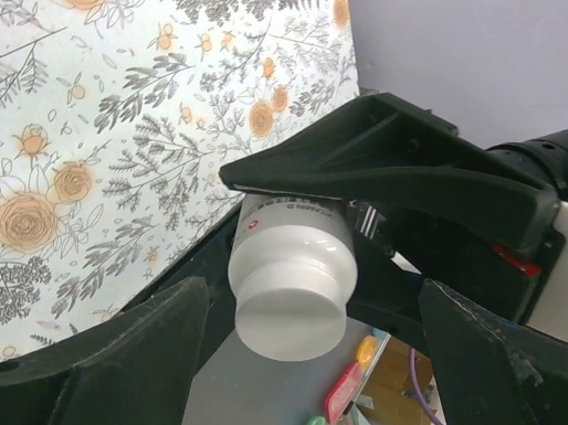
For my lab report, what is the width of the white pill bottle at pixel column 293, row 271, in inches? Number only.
1.9

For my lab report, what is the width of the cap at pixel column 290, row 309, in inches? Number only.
1.5

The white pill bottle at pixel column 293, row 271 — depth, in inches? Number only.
5.8

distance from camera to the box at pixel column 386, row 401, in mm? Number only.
2213

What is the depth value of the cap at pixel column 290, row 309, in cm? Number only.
14.6

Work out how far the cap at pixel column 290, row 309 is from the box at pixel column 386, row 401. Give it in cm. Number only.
225.2

